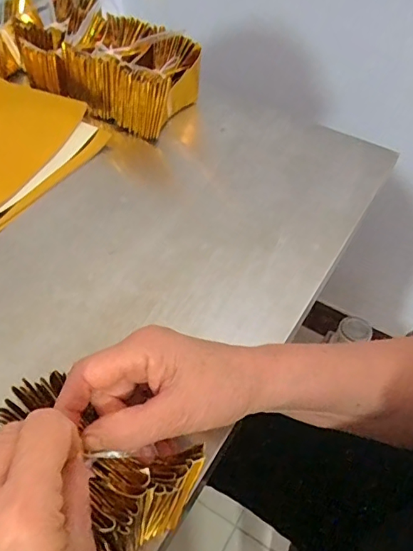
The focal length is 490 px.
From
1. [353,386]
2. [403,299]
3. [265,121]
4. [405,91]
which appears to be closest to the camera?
[353,386]

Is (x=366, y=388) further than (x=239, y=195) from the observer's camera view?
No

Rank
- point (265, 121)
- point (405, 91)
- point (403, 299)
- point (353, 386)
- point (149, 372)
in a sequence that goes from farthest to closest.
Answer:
point (403, 299), point (405, 91), point (265, 121), point (353, 386), point (149, 372)

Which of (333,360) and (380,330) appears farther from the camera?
(380,330)

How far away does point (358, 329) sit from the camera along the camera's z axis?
3.250ft

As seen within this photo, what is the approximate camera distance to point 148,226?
0.490m

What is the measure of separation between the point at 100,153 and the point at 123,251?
0.477 feet

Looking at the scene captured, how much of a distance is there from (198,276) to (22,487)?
0.270 metres

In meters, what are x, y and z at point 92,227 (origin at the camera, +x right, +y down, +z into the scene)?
(-0.112, -0.047, 0.475)

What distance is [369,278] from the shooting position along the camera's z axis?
1061 mm

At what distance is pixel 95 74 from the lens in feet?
1.766

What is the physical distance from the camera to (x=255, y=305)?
0.428 metres

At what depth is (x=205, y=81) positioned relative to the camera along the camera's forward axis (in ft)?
1.973

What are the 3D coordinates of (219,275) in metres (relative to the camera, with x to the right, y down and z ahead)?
(0.012, 0.000, 0.444)

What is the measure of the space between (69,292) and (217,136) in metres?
0.265

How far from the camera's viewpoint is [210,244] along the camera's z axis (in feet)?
1.540

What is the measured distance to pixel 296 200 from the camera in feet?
1.654

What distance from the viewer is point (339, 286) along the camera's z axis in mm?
1107

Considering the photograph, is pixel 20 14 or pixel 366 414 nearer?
pixel 366 414

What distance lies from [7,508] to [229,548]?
908mm

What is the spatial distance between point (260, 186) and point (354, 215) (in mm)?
100

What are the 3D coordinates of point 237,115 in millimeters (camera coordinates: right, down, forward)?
(36, -191, 584)

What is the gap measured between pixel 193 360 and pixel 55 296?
0.624 ft
